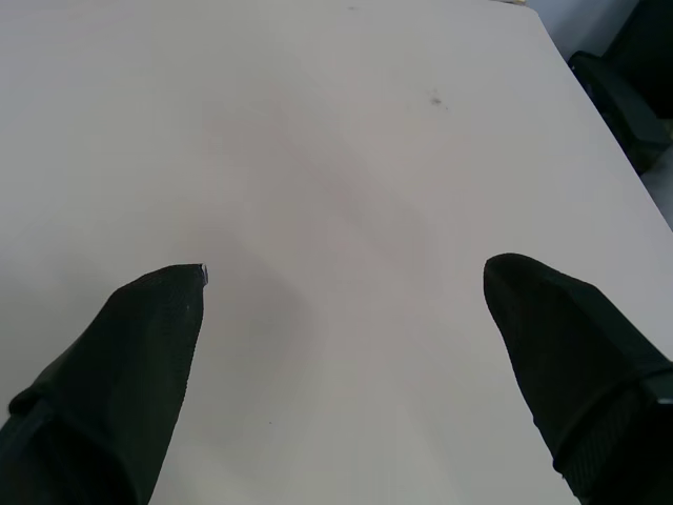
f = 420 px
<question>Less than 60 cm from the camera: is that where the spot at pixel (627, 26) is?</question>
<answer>Nope</answer>
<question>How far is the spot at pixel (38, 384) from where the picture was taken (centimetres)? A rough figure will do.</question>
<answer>Roughly 6 cm from the viewpoint.</answer>
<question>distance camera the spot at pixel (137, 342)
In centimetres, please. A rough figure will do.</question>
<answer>Estimated at 6 cm.</answer>
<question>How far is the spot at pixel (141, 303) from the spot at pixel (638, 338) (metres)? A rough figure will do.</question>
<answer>About 0.08 m apart.</answer>
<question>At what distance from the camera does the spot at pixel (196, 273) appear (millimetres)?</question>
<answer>Maybe 93 mm.</answer>
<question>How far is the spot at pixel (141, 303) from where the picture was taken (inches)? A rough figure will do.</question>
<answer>It's roughly 3 in from the lens.</answer>
